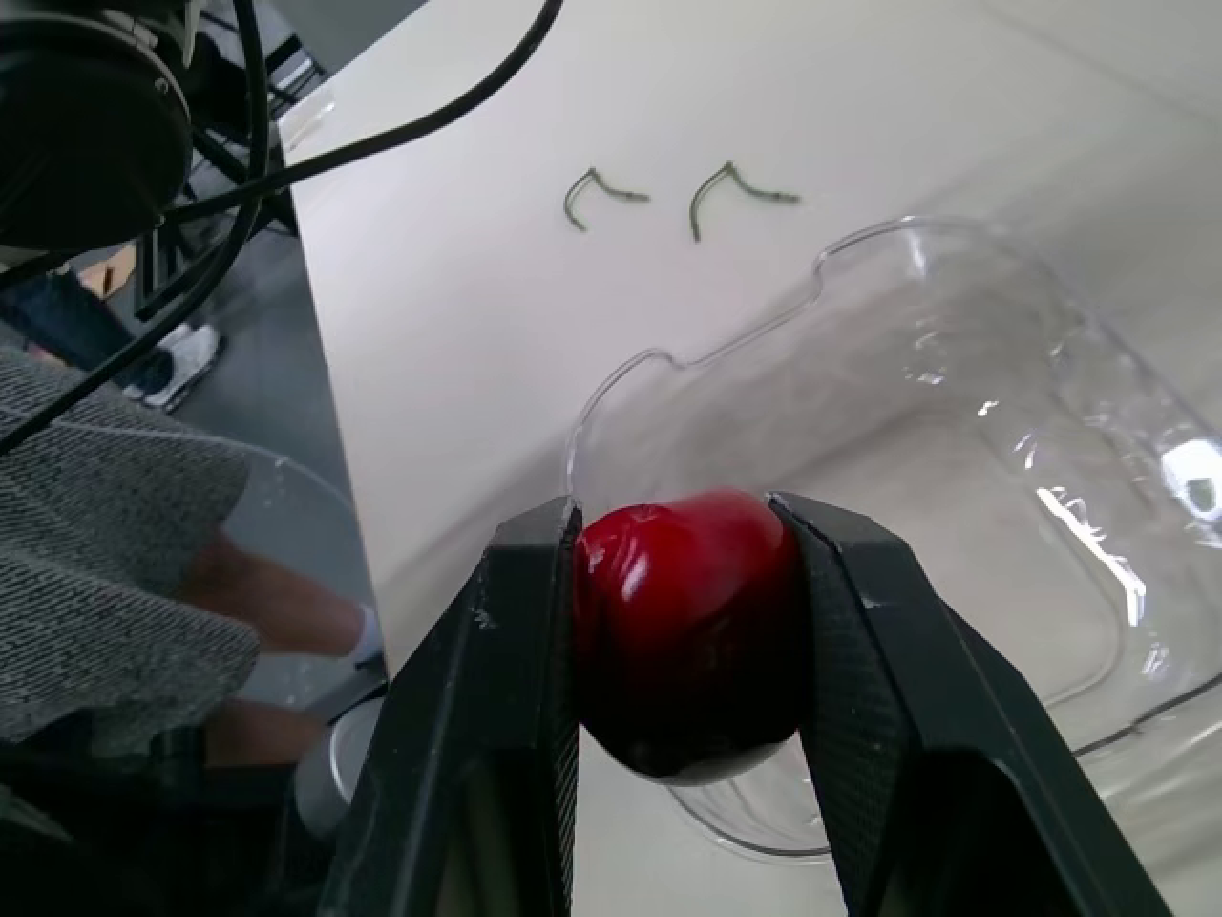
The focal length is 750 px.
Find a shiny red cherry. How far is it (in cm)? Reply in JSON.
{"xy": [690, 597], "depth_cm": 7.8}
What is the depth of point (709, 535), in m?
0.082
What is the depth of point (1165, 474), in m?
0.219
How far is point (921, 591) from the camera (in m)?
0.069
